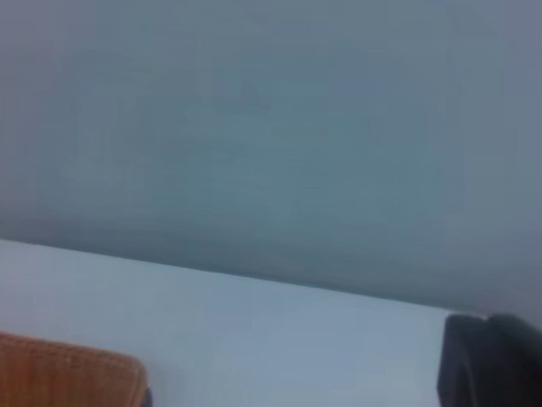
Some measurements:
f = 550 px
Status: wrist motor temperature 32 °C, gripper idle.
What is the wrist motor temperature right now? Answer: 32 °C
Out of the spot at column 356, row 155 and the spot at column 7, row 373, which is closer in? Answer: the spot at column 7, row 373
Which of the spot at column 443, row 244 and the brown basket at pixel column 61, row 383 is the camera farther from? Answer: the spot at column 443, row 244
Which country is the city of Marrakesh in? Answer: Marrakesh is in Morocco.
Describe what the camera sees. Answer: The view shows a pale, mostly empty surface in front of a plain blue-grey background. A brown object with a ribbed, basket-like look is partly in view at the lower left, and a dark, blurry shape sits at the lower right. The picture is soft and lacks fine detail.
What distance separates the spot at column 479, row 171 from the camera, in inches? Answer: 31.9 inches
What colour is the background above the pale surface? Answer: The background is a dull blue-grey.
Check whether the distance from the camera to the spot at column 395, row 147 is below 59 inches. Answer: yep
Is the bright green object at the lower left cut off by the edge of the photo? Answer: It is cut off, but it's brown, not green.
